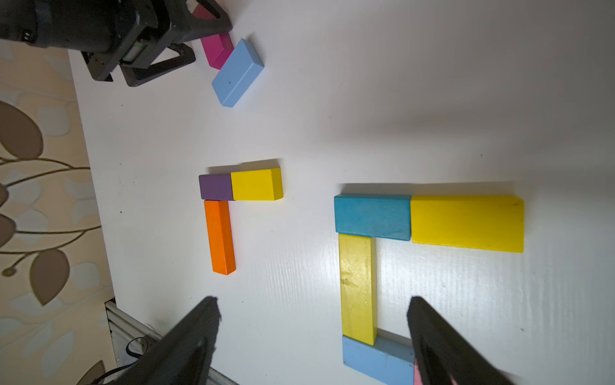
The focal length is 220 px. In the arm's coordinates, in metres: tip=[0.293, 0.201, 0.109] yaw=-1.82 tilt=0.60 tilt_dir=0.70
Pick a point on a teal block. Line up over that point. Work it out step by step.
Teal block: pixel (368, 215)
Where the gripper would land: (365, 244)
Offset right in the image ≈ 0.003 m
Offset up in the image ≈ 0.022 m
Image right, in the arm's axes = (cos(yaw), sin(yaw)) = (cos(-1.82), sin(-1.82)) = (-0.247, -0.969)
Image up, in the arm's axes = (-sin(yaw), cos(yaw)) = (0.969, -0.247)
Move = offset right · image right + offset up · image up = 0.003 · (-0.247, -0.969) + 0.022 · (0.969, -0.247) = (0.021, -0.008) m
Goal = tip + move = (0.293, 0.201) + (0.021, -0.008) = (0.314, 0.193) m
Distance to move = √(0.021² + (-0.008)²) = 0.022 m
Lined up before moving (within 0.02 m)? 0.022 ≥ 0.02, so no
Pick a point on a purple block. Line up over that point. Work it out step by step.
Purple block: pixel (216, 187)
Where the gripper would land: (365, 244)
Offset right in the image ≈ -0.175 m
Offset up in the image ≈ 0.032 m
Image right, in the arm's axes = (cos(yaw), sin(yaw)) = (cos(-1.82), sin(-1.82)) = (-0.247, -0.969)
Image up, in the arm's axes = (-sin(yaw), cos(yaw)) = (0.969, -0.247)
Move = offset right · image right + offset up · image up = -0.175 · (-0.247, -0.969) + 0.032 · (0.969, -0.247) = (0.074, 0.162) m
Goal = tip + move = (0.293, 0.201) + (0.074, 0.162) = (0.367, 0.363) m
Distance to move = √(0.074² + 0.162²) = 0.178 m
Lined up before moving (within 0.02 m)? 0.178 ≥ 0.02, so no
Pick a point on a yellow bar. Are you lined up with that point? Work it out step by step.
Yellow bar: pixel (357, 263)
Where the gripper would land: (365, 244)
Offset right in the image ≈ -0.006 m
Offset up in the image ≈ -0.017 m
Image right, in the arm's axes = (cos(yaw), sin(yaw)) = (cos(-1.82), sin(-1.82)) = (-0.247, -0.969)
Image up, in the arm's axes = (-sin(yaw), cos(yaw)) = (0.969, -0.247)
Move = offset right · image right + offset up · image up = -0.006 · (-0.247, -0.969) + (-0.017) · (0.969, -0.247) = (-0.015, 0.010) m
Goal = tip + move = (0.293, 0.201) + (-0.015, 0.010) = (0.278, 0.211) m
Distance to move = √((-0.015)² + 0.010²) = 0.018 m
Lined up (within 0.02 m)? 0.018 < 0.02, so yes
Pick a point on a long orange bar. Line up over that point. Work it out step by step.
Long orange bar: pixel (216, 207)
Where the gripper would land: (365, 244)
Offset right in the image ≈ -0.179 m
Offset up in the image ≈ 0.009 m
Image right, in the arm's axes = (cos(yaw), sin(yaw)) = (cos(-1.82), sin(-1.82)) = (-0.247, -0.969)
Image up, in the arm's axes = (-sin(yaw), cos(yaw)) = (0.969, -0.247)
Move = offset right · image right + offset up · image up = -0.179 · (-0.247, -0.969) + 0.009 · (0.969, -0.247) = (0.053, 0.171) m
Goal = tip + move = (0.293, 0.201) + (0.053, 0.171) = (0.346, 0.372) m
Distance to move = √(0.053² + 0.171²) = 0.179 m
Lined up before moving (within 0.02 m)? 0.179 ≥ 0.02, so no
